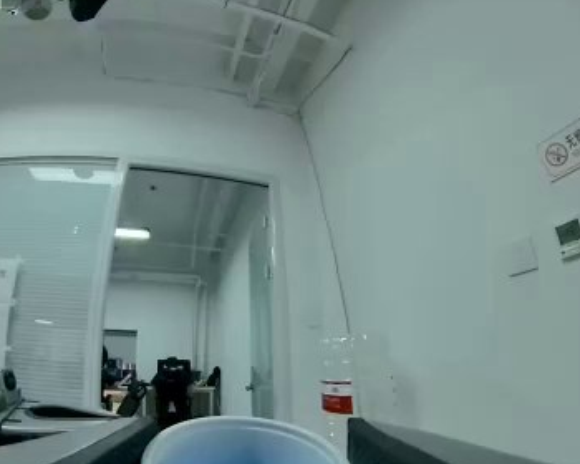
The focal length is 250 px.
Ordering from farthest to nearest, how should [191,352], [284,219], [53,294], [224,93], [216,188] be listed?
1. [191,352]
2. [216,188]
3. [224,93]
4. [284,219]
5. [53,294]

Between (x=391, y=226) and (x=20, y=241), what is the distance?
5.887 ft

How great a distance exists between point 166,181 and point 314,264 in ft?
9.139

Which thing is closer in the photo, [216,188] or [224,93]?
[224,93]

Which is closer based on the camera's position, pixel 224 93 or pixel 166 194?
pixel 224 93

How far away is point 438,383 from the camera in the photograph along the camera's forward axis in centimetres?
69.5

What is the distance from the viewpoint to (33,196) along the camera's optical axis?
38.81 inches

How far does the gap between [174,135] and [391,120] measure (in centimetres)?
126.0

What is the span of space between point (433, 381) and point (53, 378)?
1552 mm

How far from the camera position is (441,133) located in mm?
909

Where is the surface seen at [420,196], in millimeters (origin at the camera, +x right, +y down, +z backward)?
(503, -152, -966)

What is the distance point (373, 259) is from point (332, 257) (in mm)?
315

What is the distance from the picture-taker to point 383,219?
1.120 metres

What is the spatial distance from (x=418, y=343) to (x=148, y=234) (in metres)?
3.369

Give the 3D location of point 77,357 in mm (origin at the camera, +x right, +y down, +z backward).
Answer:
(-936, 506, -757)

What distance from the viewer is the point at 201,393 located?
3450 millimetres

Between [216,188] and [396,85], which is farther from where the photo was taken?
[216,188]

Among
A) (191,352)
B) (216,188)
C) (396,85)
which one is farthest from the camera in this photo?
(191,352)

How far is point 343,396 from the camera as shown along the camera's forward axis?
0.641m

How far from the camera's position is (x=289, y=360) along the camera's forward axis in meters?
1.173

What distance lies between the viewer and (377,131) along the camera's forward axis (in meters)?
1.248

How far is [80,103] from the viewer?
136.9cm

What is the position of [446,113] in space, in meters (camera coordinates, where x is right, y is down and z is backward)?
(0.588, -0.465, -0.891)
